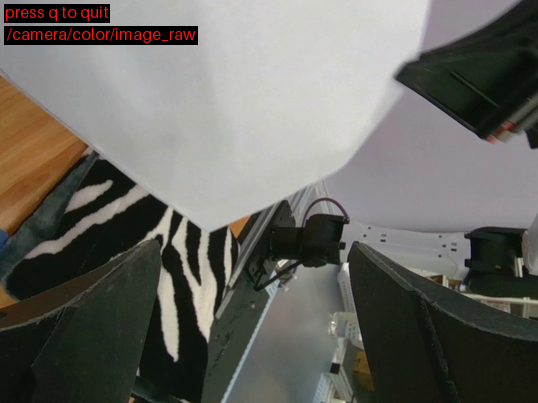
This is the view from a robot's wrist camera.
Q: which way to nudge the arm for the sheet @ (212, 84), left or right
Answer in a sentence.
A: Relative to my fingers, the sheet @ (212, 84) is on my left.
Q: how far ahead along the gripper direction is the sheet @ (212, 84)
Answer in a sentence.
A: The fingertips would draw even with the sheet @ (212, 84) after a forward move of 115 millimetres.
